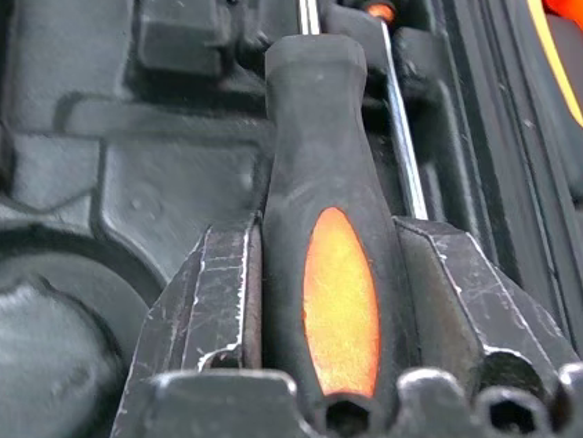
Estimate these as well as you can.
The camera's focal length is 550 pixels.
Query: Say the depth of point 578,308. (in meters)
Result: 0.12 meters
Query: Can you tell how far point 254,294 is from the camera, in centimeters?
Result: 8 centimeters
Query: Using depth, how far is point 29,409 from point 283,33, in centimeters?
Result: 10 centimeters
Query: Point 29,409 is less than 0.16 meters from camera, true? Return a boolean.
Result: true
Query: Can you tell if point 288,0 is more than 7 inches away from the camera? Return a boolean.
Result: false
